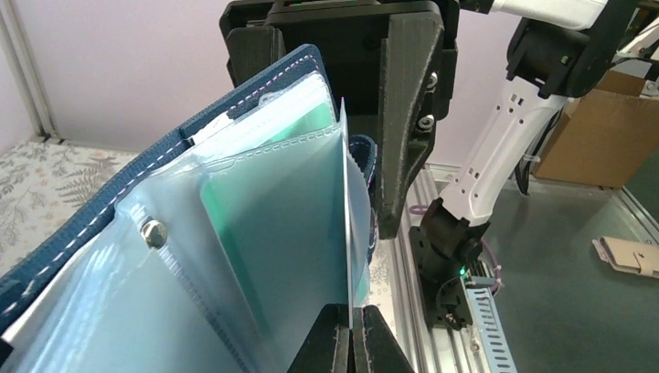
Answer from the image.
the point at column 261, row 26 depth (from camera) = 6.6in
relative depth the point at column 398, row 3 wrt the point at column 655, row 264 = -21.5in
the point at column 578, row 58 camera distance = 15.1in
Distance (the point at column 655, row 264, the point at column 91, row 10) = 43.7in
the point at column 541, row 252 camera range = 28.3in
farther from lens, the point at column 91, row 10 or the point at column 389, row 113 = The point at column 91, row 10
